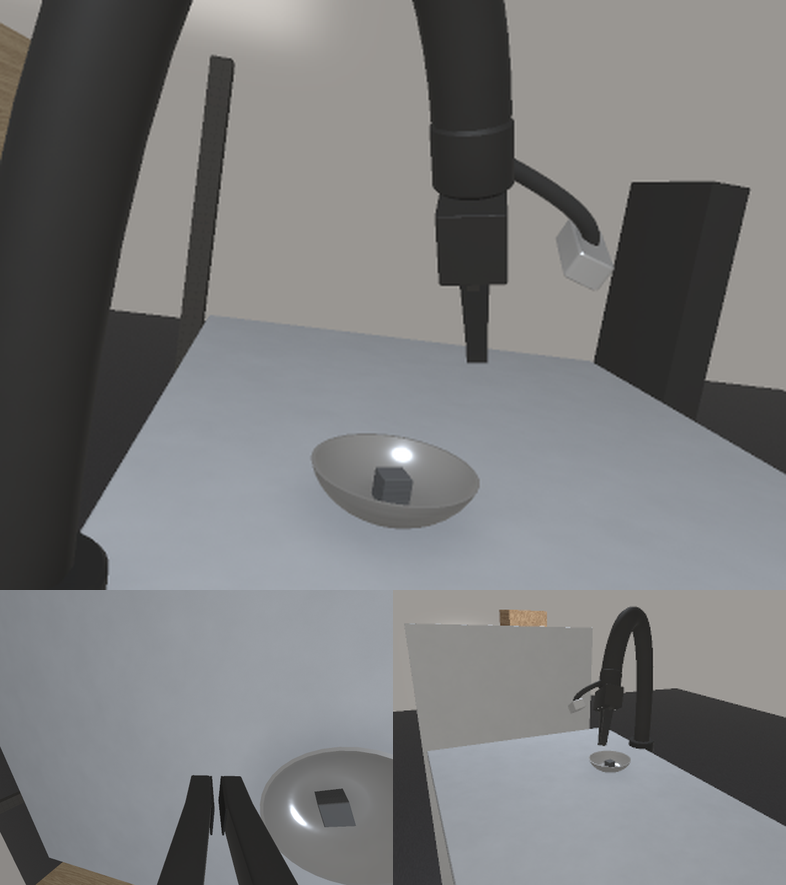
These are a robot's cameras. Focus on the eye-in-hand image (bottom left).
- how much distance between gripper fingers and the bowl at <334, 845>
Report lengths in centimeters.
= 16.4
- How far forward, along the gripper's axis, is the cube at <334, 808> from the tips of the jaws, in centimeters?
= 3.6
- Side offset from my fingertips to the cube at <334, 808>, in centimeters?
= 10.3 to the right
